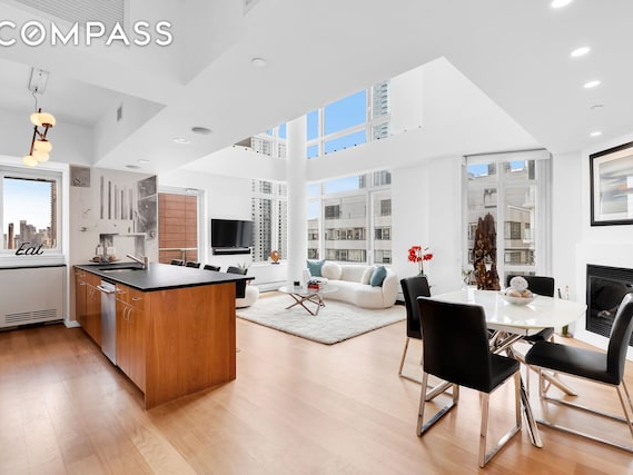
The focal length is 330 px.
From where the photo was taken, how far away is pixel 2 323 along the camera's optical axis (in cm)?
454

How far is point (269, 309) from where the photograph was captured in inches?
226

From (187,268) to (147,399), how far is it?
6.01ft

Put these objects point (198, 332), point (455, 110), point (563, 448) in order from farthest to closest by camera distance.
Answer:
point (455, 110), point (198, 332), point (563, 448)

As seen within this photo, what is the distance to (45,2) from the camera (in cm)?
182

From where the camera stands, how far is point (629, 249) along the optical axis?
3.39 metres

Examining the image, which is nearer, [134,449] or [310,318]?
[134,449]

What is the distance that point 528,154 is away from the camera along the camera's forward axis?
4.84 metres

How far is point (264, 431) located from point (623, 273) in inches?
155

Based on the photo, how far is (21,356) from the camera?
3.68 metres

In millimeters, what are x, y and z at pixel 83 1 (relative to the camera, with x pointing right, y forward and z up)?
(-1324, 1959, 1347)

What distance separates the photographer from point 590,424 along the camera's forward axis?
222 centimetres

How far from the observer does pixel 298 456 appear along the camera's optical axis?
195 centimetres

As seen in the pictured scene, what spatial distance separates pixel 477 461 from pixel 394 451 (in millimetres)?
465

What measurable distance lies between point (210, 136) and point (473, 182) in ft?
13.7

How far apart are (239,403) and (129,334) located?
110cm

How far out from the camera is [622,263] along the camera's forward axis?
137 inches

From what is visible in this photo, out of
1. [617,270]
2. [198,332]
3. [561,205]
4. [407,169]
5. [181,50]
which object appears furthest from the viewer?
[407,169]

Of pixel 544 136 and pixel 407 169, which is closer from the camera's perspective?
pixel 544 136

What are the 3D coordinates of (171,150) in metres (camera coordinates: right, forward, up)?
(-1.74, 4.10, 1.05)

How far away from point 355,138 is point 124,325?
19.4ft

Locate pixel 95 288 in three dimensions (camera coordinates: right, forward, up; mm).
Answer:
(-2512, 3898, -583)
